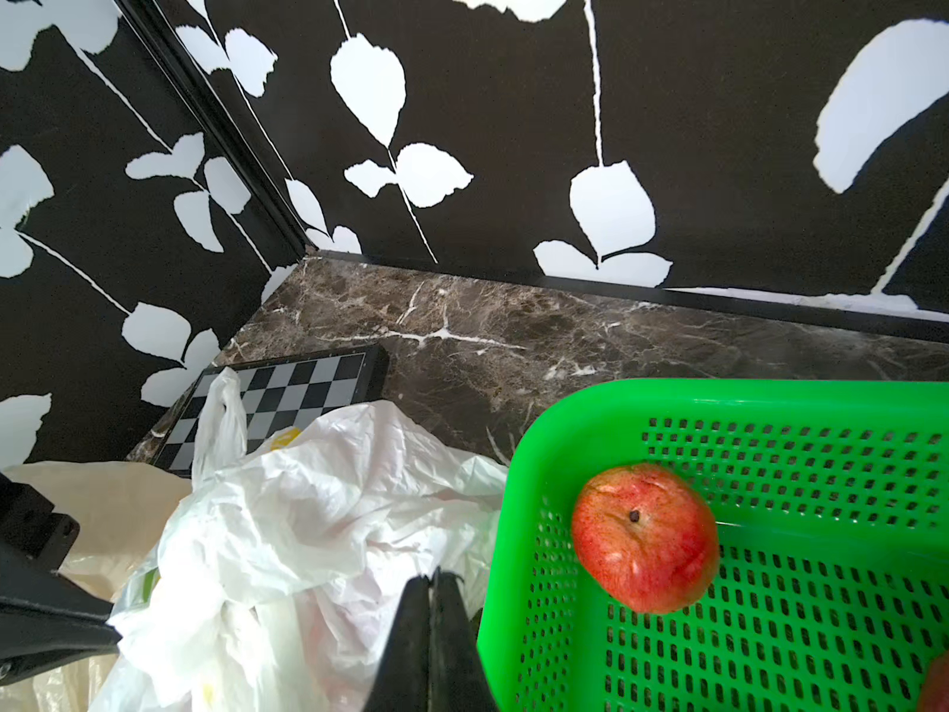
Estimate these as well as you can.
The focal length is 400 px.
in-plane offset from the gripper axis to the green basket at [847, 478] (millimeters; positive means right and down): (211, 51)
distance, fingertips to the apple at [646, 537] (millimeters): 160
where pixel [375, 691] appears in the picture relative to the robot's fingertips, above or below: below
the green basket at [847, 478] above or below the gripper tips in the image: above
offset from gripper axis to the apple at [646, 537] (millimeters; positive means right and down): (109, 79)
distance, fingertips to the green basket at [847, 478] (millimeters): 238
